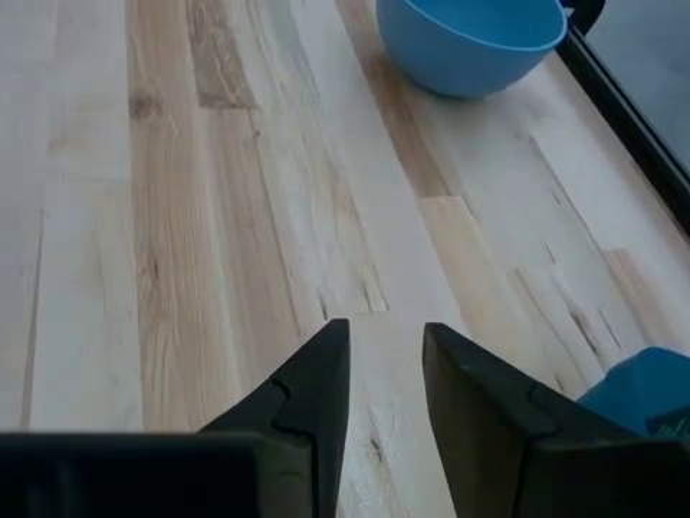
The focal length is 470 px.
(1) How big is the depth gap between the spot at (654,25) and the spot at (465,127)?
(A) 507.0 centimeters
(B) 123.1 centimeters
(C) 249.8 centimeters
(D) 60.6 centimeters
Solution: C
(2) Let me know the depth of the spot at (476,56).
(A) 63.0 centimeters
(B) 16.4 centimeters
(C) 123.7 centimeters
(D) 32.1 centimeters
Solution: D
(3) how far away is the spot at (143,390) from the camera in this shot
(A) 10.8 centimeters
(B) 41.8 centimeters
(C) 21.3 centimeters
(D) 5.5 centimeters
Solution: C
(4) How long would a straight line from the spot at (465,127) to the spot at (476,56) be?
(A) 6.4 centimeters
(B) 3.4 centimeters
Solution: A
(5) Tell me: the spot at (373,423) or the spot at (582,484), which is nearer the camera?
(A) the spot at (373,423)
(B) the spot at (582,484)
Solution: B
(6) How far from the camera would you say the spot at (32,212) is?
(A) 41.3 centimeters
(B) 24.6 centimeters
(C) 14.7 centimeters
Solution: B
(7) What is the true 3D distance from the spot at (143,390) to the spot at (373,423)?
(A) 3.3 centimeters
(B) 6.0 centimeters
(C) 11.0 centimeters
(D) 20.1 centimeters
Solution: C
